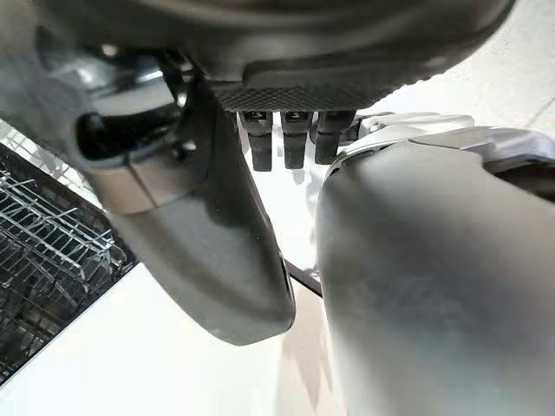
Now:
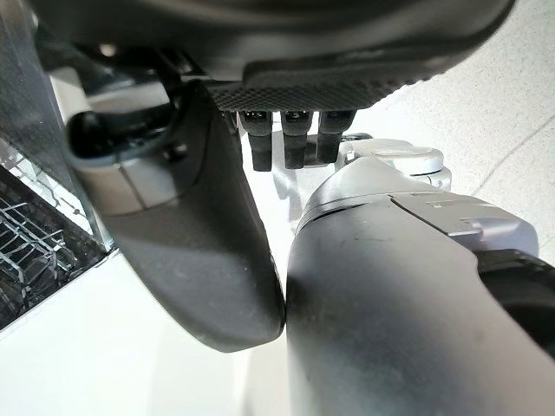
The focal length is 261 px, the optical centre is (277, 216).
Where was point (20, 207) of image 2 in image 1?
[71, 212]
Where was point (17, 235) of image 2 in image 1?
[72, 237]
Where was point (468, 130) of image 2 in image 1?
[502, 97]
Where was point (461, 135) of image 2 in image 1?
[495, 103]
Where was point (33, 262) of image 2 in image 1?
[88, 261]
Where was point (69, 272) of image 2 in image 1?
[121, 267]
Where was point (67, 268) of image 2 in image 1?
[119, 263]
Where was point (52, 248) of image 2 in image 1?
[104, 246]
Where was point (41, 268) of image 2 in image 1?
[96, 266]
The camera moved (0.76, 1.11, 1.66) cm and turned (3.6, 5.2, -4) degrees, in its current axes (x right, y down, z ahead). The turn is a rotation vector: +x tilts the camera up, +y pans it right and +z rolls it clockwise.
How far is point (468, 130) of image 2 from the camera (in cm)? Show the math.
In image 1: (502, 97)
Lens distortion: small
With the camera's turn undone = (502, 97) rotated by (-3.6, -5.2, 4) degrees = (465, 137)
Shift in y = 137 − 130 = 7 px, too small to triangulate
Depth ≈ 62.6 cm
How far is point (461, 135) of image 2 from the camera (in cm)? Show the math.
In image 1: (495, 103)
Lens distortion: small
With the camera's turn undone = (495, 103) rotated by (-3.6, -5.2, 4) degrees = (459, 142)
Shift in y = 142 − 135 = 7 px, too small to triangulate
Depth ≈ 63.3 cm
